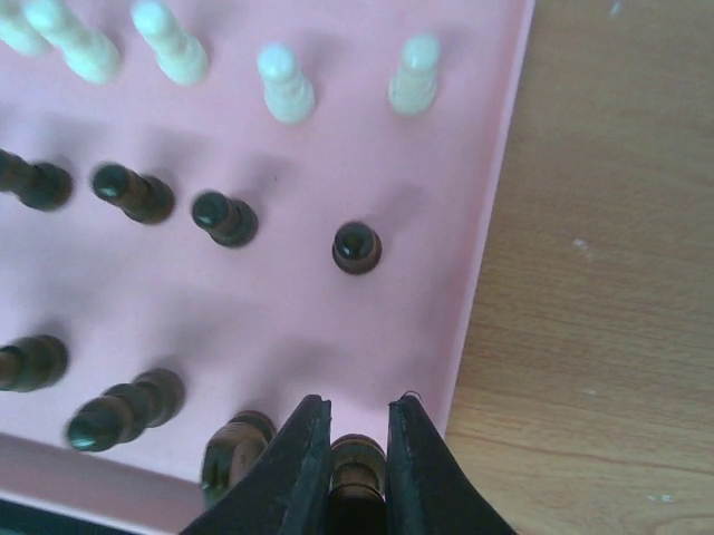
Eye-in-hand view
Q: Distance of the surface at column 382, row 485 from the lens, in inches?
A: 3.2 in
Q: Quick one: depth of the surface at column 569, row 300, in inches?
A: 5.6 in
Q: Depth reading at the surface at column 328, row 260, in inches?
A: 5.6 in
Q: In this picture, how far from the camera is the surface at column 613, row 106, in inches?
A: 5.8 in
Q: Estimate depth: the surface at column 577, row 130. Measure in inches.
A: 5.8 in
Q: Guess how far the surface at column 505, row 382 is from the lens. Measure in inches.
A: 5.5 in
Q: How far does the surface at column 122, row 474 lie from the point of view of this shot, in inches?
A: 5.3 in
